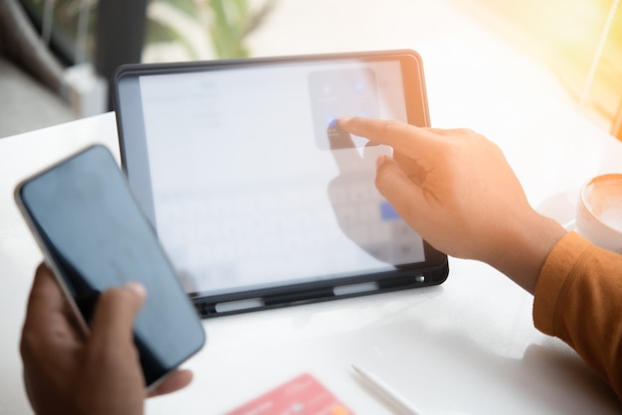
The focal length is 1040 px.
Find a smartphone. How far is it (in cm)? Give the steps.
Position in the image: (110, 254)
Opposite edges: (51, 167), (184, 359)
Apparent size = √((184 − 51)² + (359 − 167)²) = 234 px
Physical size ≈ 14.3 cm
Distance from the camera = focal length × physical size / apparent size = 1040 × 14.3 / 234 = 63.6 cm
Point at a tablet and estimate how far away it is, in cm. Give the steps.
Position in the image: (272, 176)
Opposite edges: (117, 116), (445, 256)
Apparent size = √((445 − 117)² + (256 − 116)²) = 357 px
Physical size ≈ 25.6 cm
Distance from the camera = focal length × physical size / apparent size = 1040 × 25.6 / 357 = 74.6 cm
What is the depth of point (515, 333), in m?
0.747
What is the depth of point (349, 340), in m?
0.729
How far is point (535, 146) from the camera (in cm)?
90.9
